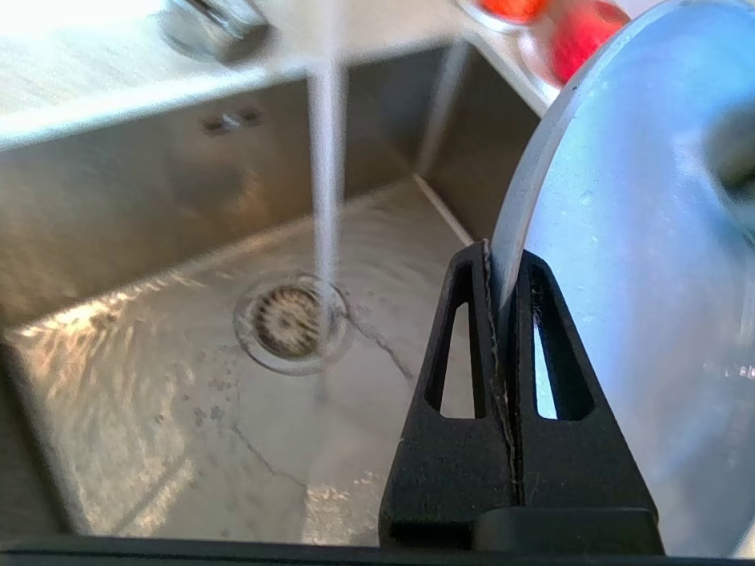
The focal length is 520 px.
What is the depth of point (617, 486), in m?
0.078
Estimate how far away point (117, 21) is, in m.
0.427
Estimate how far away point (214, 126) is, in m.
0.434
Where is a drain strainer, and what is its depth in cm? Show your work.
Pixel: (278, 316)
Edges: (238, 338), (347, 315)
Apparent size = √((347 − 238)² + (338 − 315)²) = 111 px
True size ≈ 11.5 cm
Distance from the camera = focal length × true size ÷ apparent size = 520 × 11.5 ÷ 111 = 53.9 cm
